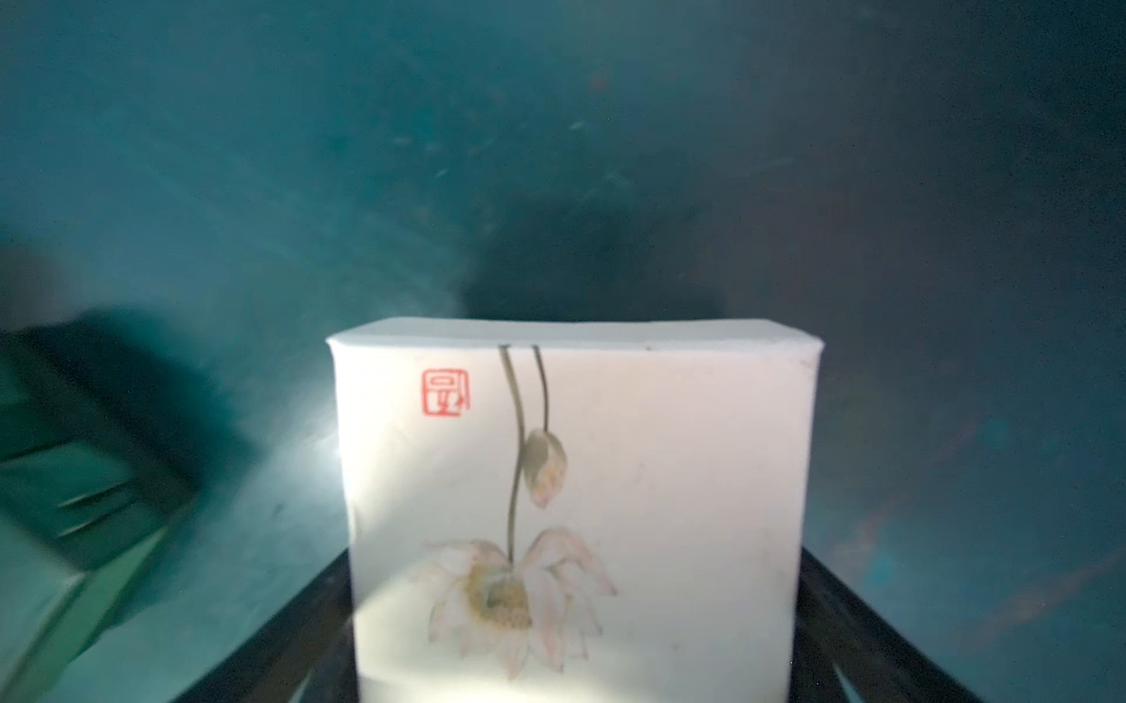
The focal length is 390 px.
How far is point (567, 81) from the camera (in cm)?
10.0
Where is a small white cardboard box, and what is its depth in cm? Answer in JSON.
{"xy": [576, 470], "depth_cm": 6.8}
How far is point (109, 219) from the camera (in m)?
0.120
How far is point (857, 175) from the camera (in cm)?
9.6
